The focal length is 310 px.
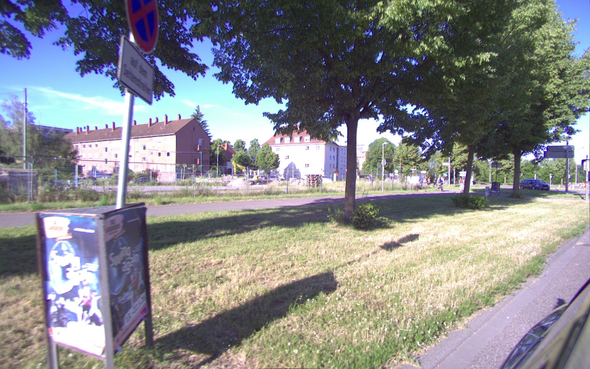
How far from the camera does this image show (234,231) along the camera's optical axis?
8.36 meters

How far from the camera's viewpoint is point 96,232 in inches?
292

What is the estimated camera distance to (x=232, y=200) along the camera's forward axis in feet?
54.6

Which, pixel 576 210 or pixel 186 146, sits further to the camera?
pixel 186 146

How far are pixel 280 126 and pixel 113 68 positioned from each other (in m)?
5.89

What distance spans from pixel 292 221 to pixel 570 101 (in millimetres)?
21747

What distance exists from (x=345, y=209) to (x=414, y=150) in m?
72.4

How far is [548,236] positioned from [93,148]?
87.8 metres

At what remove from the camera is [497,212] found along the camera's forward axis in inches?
503

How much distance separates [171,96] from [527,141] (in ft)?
82.0

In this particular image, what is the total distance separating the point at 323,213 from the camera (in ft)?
38.7

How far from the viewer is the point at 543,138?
20.4 metres

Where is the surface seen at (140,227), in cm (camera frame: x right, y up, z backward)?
(-407, -121, -823)

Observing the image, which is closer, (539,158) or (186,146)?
(539,158)

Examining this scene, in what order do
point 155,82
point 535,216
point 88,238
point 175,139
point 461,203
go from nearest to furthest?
point 155,82, point 88,238, point 535,216, point 461,203, point 175,139

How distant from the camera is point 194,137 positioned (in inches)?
2548

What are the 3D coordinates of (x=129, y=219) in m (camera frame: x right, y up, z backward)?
(-4.92, -1.13, -9.29)

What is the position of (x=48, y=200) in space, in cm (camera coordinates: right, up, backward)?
(-1026, -77, -1289)

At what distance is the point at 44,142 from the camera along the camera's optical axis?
168ft

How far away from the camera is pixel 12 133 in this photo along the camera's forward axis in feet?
159

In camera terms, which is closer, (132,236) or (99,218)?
(132,236)

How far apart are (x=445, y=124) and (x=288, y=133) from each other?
9.38 meters

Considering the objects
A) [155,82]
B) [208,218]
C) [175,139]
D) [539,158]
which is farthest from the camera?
[175,139]
